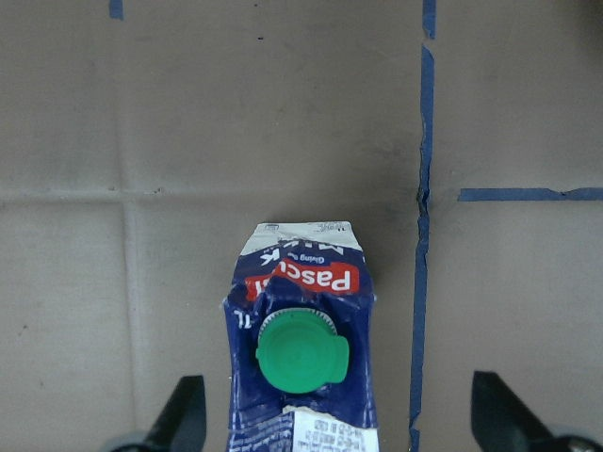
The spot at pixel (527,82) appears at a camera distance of 331 mm.
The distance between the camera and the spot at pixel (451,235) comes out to 349 mm.
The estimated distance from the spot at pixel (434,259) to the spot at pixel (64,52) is 327 mm.
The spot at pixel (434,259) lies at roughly 351 mm from the camera.
